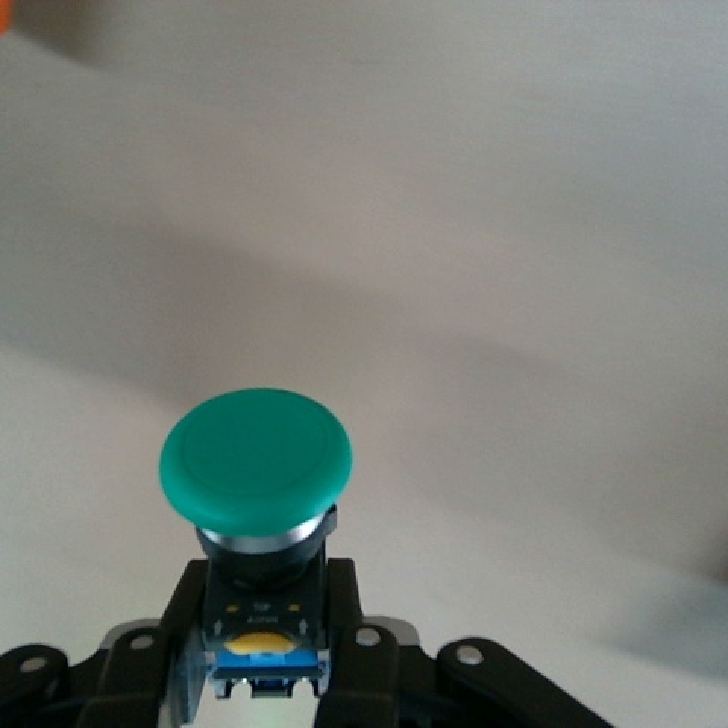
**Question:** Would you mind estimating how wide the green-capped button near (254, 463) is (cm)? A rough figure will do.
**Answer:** Maybe 4cm.

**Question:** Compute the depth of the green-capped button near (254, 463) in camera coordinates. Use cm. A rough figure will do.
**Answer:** Approximately 12cm.

